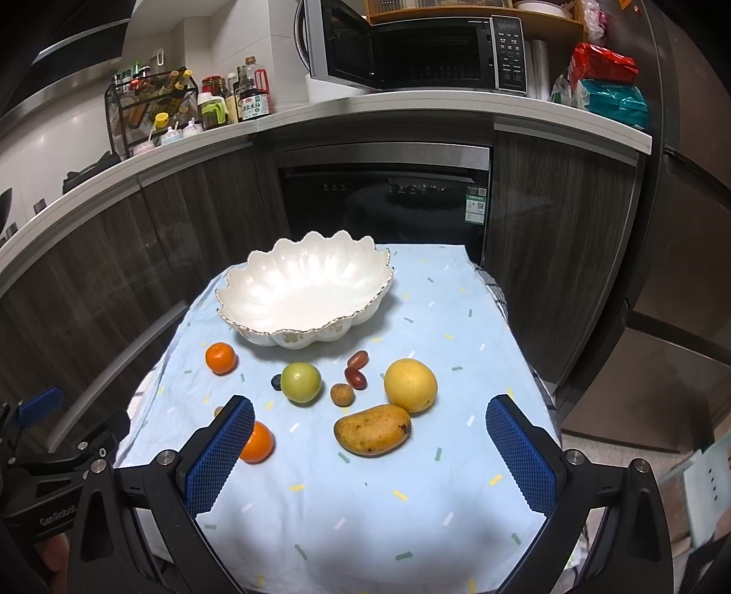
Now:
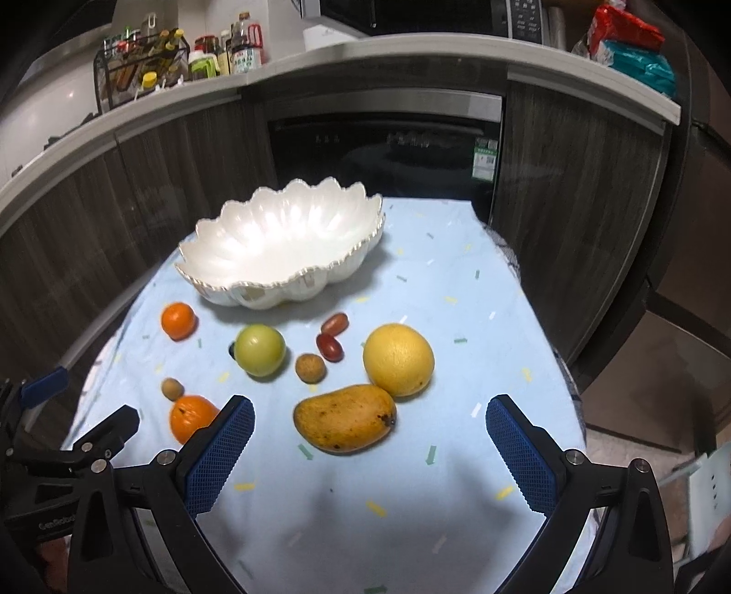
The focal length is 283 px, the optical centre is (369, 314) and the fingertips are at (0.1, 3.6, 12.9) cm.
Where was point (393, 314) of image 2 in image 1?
[403, 351]
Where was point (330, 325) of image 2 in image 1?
[354, 361]
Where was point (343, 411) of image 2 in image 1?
[373, 424]
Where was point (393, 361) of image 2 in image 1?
[408, 386]
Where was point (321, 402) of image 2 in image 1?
[356, 419]
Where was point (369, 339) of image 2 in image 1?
[388, 371]
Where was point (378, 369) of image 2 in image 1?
[396, 393]
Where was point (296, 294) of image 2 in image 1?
[327, 337]
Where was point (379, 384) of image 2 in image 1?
[398, 404]
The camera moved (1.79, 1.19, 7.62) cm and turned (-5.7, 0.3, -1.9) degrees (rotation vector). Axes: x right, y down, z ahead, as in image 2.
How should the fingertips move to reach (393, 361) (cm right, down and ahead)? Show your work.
In image 1: (408, 386)
Lens distortion: too large to triangulate
Depth ≈ 19.9 cm
Right of the camera = (x − centre x) × depth ÷ focal length = (393 − 369) × 19.9 ÷ 283 = 1.7 cm
Down from the camera = (y − centre y) × depth ÷ focal length = (361 − 314) × 19.9 ÷ 283 = 3.3 cm
Offset = (right, down, depth) − fingertips = (1.7, 3.3, 19.9) − (0.1, 3.6, 12.9) = (1.6, -0.3, 7.0) cm
Between the fingers? no
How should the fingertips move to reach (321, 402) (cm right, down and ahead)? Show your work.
In image 1: (356, 419)
Lens distortion: small
With the camera's turn undone = (356, 419) rotated by (5.7, -0.3, 1.9) degrees = (352, 388)
Disparity in x = 352 − 321 = 31 px
Pixels from centre = 352 − 369 = -17 px
Depth = (focal length × move right − pixels from centre × move ahead) ÷ disparity = (283 × 1.79 − (-17) × 7.62) ÷ 31 = (506.57 − (-129.54)) ÷ 31 = 636.11 ÷ 31 = 20.5 cm
Right of the camera ≈ -3.6 cm
Down from the camera ≈ 6.6 cm
Offset = (right, down, depth) − fingertips = (-3.6, 6.6, 20.5) − (0.1, 3.6, 12.9) = (-3.7, 3.0, 7.6) cm
Between the fingers? no
